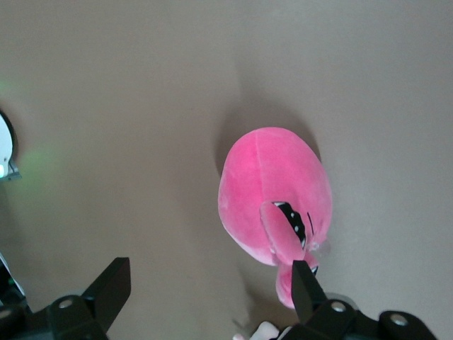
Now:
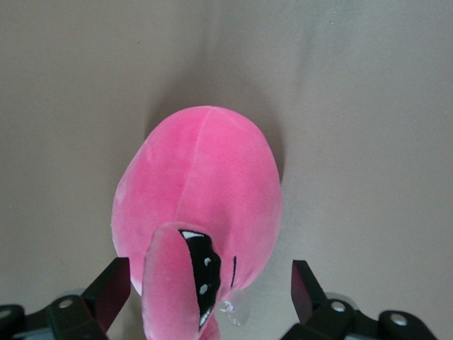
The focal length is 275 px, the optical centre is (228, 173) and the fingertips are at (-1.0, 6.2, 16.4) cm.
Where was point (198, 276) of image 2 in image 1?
[291, 222]
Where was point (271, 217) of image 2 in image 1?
[320, 182]
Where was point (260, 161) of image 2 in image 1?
[299, 151]
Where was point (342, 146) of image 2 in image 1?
[352, 118]
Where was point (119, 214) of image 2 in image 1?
[229, 215]
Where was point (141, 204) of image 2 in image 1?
[241, 202]
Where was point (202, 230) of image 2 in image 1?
[283, 200]
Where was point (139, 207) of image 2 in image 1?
[240, 204]
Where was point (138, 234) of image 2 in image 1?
[246, 219]
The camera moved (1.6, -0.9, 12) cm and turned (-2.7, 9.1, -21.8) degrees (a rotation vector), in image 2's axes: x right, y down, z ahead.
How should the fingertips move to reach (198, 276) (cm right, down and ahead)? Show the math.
Same point in image 1: (291, 222)
Lens distortion: small
With the camera's turn undone = (291, 222) rotated by (2.7, -9.1, 21.8) degrees = (227, 219)
Disparity in y = 219 - 276 = -57 px
Pixels from centre = 219 - 173 = 46 px
Depth = (focal length × move down - pixels from centre × move ahead) / disparity = (275 × (-0.9) - 46 × 12) / (-57) = (-247.5 - 552) / (-57) = -799.5 / (-57) = 14.0 cm
Right of the camera = (x - centre x) × depth / focal length = (198 - 228) × 14.0 / 275 = -1.5 cm
Down from the camera = (y - centre y) × depth / focal length = (276 - 173) × 14.0 / 275 = 5.2 cm
Offset = (right, down, depth) - fingertips = (-1.5, 5.2, 14.0) - (-1.0, 6.2, 16.4) = (-0.5, -1.0, -2.4) cm
Between the fingers? maybe
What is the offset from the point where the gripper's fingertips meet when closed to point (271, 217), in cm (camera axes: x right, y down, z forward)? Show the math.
Same point in image 1: (320, 182)
Lens distortion: small
With the camera's turn undone = (320, 182) rotated by (2.7, -9.1, 21.8) degrees = (267, 193)
Disparity in y = 193 - 217 = -24 px
Pixels from centre = 193 - 173 = 20 px
Depth = (focal length × move down - pixels from centre × move ahead) / disparity = (275 × (-0.9) - 20 × 12) / (-24) = (-247.5 - 240) / (-24) = -487.5 / (-24) = 20.3 cm
Right of the camera = (x - centre x) × depth / focal length = (271 - 228) × 20.3 / 275 = 3.2 cm
Down from the camera = (y - centre y) × depth / focal length = (217 - 173) × 20.3 / 275 = 3.2 cm
Offset = (right, down, depth) - fingertips = (3.2, 3.2, 20.3) - (-1.0, 6.2, 16.4) = (4.2, -3.0, 3.9) cm
Between the fingers? no
